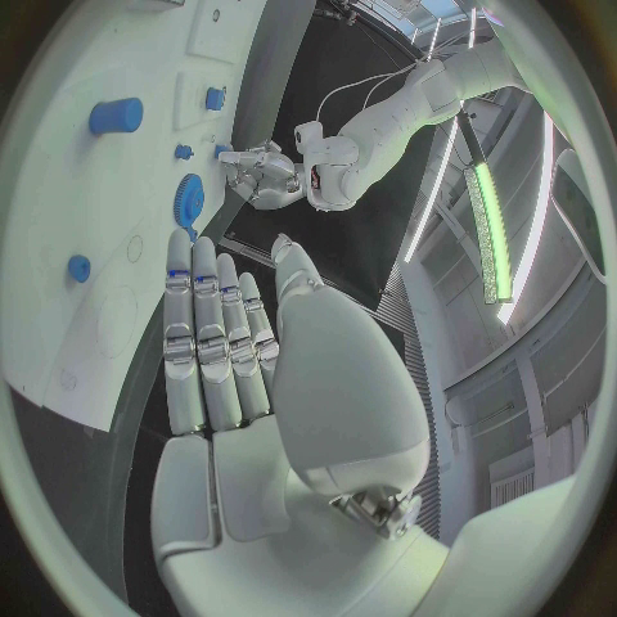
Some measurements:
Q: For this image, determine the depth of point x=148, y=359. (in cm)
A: 21.2
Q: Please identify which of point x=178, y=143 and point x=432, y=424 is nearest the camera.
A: point x=178, y=143
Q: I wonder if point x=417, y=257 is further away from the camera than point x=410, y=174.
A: Yes.
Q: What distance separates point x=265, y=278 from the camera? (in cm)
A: 99.5
